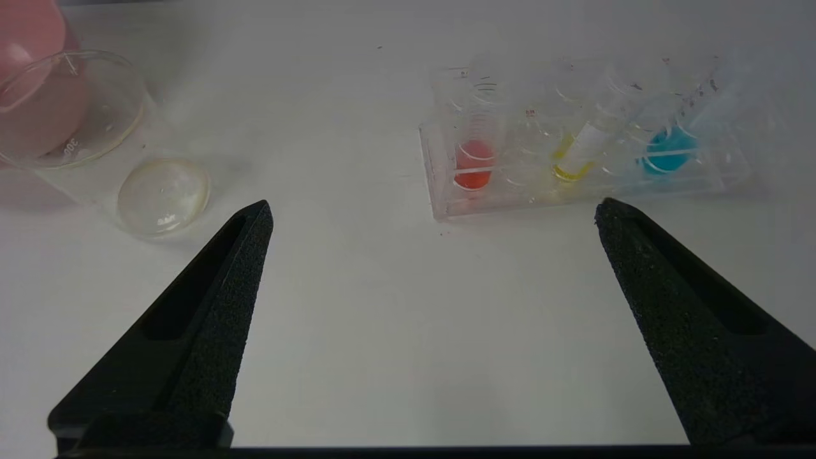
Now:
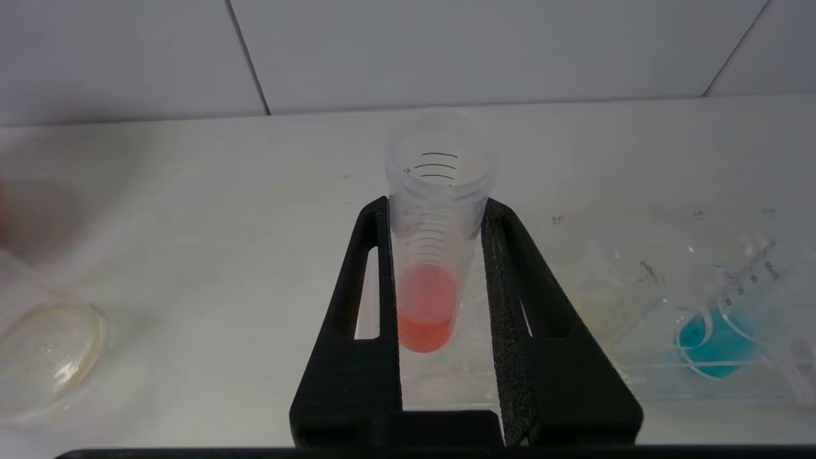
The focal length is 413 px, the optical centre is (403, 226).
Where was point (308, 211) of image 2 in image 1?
[352, 73]
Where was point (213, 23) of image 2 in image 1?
out of view
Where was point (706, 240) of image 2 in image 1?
[667, 81]
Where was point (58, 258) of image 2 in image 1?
[144, 123]
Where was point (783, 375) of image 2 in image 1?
[710, 170]
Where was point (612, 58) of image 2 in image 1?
out of view
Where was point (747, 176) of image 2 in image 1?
[702, 31]
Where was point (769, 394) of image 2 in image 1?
[699, 182]
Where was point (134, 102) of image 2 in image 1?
out of view
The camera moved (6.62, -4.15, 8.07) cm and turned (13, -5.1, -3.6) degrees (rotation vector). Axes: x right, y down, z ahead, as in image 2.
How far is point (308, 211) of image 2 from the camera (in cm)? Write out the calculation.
Same point in image 1: (352, 73)
Lens distortion: small
With the camera's turn undone = (352, 73) rotated by (-13, 5.1, 3.6) degrees = (397, 172)
Parallax in x = 397 − 308 = 89 px
Pixels from centre = 397 − 403 = -6 px
Depth = (focal length × move right − pixels from centre × move ahead) / parallax = (413 × 6.62 − (-6) × 8.07) / 89 = (2734.06 − (-48.42)) / 89 = 2782.48 / 89 = 31.3 cm
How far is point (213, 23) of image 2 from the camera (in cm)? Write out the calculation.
Same point in image 1: out of view, so can't triangulate
Depth by eye ≈ 30.8 cm
